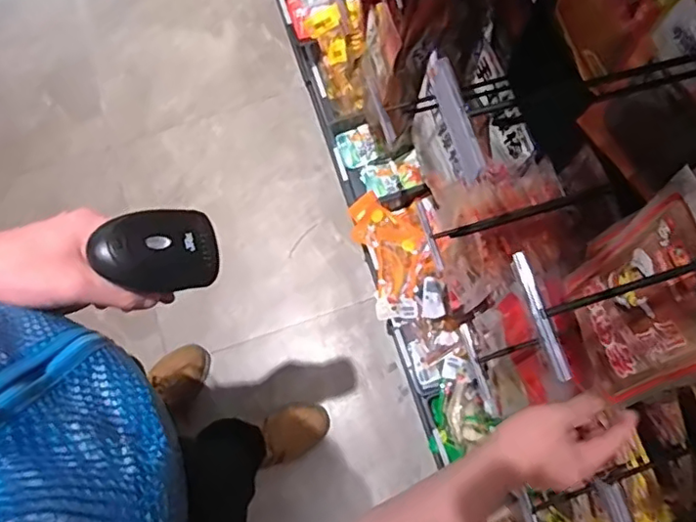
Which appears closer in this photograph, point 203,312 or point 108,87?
point 203,312

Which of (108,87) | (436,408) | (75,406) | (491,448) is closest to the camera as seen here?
(75,406)

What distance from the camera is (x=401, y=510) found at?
45.5cm

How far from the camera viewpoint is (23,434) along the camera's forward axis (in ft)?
0.98

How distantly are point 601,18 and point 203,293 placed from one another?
3.669 feet

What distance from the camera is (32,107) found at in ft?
5.43

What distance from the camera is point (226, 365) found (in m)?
1.45

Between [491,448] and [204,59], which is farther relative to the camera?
[204,59]

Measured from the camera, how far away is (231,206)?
1541mm

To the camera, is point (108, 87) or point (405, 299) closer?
point (405, 299)

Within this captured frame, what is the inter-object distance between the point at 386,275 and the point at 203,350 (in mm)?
495

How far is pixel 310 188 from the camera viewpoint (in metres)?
1.55

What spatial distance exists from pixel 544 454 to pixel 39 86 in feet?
5.52

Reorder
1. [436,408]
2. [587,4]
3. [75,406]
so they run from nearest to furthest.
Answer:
[75,406], [587,4], [436,408]

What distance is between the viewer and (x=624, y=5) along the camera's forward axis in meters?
0.67

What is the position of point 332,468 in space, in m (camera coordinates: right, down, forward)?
(-0.033, 0.482, 1.372)

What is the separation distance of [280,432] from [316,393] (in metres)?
0.12

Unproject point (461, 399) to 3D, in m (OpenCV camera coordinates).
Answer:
(0.224, 0.271, 1.138)

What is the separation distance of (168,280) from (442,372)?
84.0cm

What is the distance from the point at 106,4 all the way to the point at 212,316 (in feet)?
3.19

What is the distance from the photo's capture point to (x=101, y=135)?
161.4 centimetres

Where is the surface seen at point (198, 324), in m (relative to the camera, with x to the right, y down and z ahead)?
(-0.370, 0.158, 1.496)

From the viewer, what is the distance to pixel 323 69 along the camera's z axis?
1410mm
